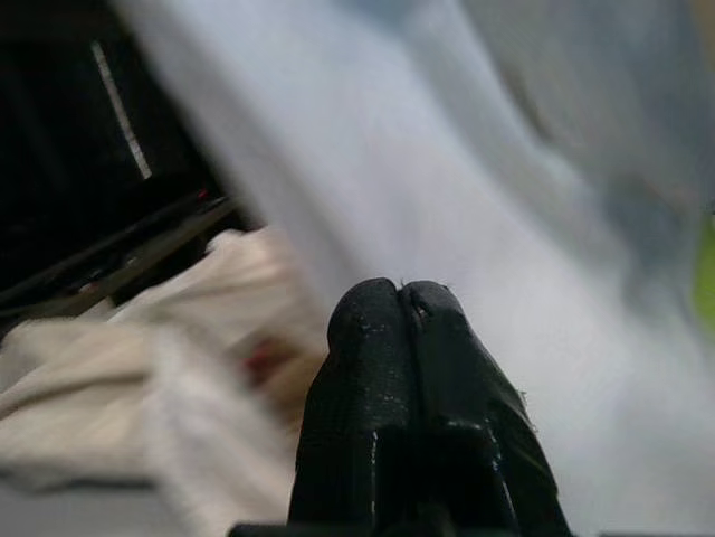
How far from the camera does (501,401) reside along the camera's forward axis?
0.061m

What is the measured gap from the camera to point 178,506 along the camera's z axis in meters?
0.248

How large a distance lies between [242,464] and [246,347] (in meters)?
0.085

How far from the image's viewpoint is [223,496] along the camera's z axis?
0.794 ft

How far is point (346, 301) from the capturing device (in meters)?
0.082

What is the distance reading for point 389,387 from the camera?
0.203 ft

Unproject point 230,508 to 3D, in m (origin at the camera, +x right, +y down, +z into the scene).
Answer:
(-0.068, 0.124, 0.236)

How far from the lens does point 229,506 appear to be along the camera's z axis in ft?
0.778

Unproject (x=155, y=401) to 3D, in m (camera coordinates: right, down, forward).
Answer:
(-0.137, 0.086, 0.302)

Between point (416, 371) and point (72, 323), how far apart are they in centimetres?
48.5

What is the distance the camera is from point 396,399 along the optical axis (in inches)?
2.39

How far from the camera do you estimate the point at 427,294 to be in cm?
8.1

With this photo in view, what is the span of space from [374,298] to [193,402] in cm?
24.8

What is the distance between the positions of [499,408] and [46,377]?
425 mm

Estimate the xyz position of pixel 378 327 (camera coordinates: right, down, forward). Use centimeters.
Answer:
(0.3, 0.9, 7.2)

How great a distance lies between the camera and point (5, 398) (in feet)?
1.217

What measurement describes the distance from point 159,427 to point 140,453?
1.7cm
